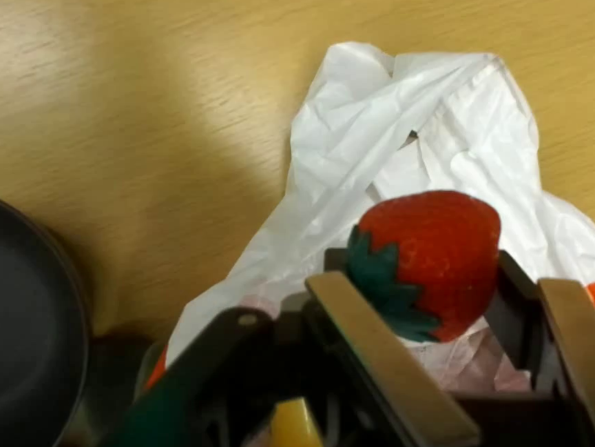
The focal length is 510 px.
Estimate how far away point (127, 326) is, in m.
0.317
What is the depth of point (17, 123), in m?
0.306
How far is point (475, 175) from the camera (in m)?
0.293
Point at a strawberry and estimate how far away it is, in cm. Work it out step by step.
Position in the image: (422, 243)
Opposite edges: (347, 260), (496, 269)
Size in the image = √((496 - 347)² + (269 - 260)²) = 149 px
Real size ≈ 4.5 cm
Depth = focal length × real size / size in the image = 510 × 4.5 / 149 = 15.4 cm
